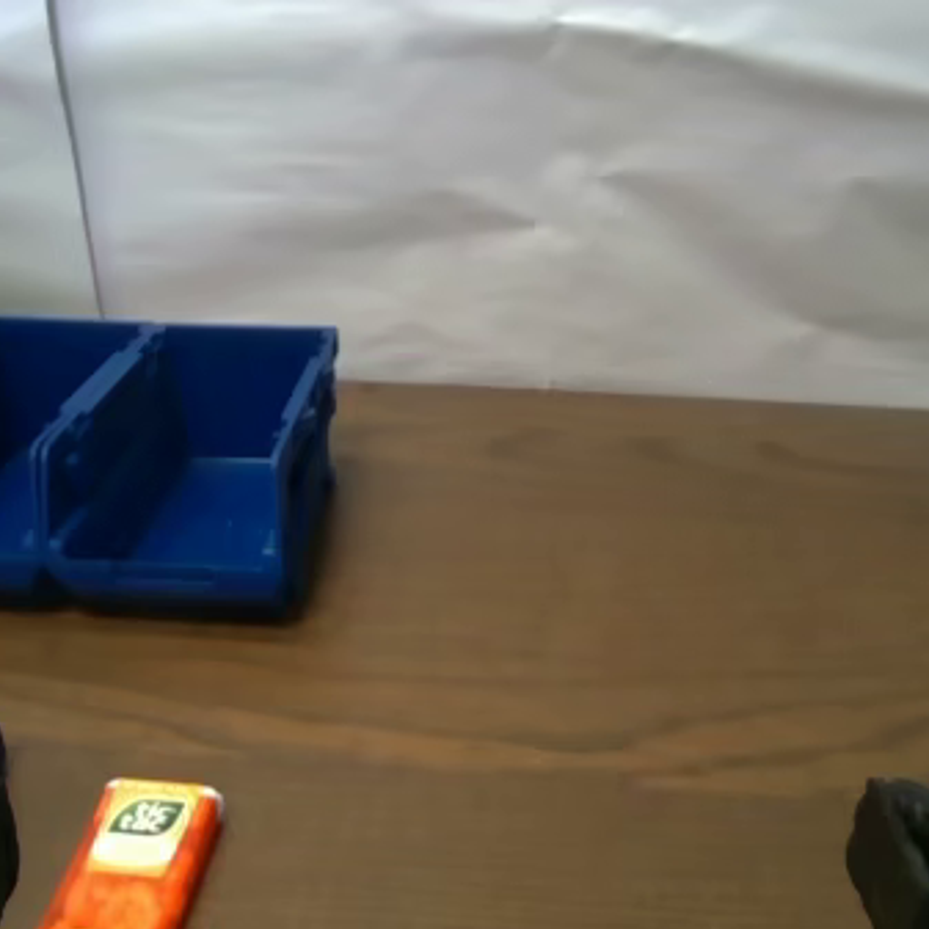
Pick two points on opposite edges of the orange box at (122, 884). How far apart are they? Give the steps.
Real span ≈ 3.7 cm
Edge pixels: (70, 865), (186, 909)
Span in the image = sqrt((186 - 70)^2 + (909 - 865)^2) = 124 px
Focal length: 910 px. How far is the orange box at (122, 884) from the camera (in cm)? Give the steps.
Distance from the camera = focal length * real span / span in the image = 910 * 3.7 / 124 = 27.2 cm
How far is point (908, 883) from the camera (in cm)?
9.0
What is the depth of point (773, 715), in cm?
34.9
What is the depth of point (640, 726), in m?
0.343
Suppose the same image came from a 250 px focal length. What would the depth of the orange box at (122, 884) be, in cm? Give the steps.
Distance from the camera = focal length * real span / span in the image = 250 * 3.7 / 124 = 7.5 cm
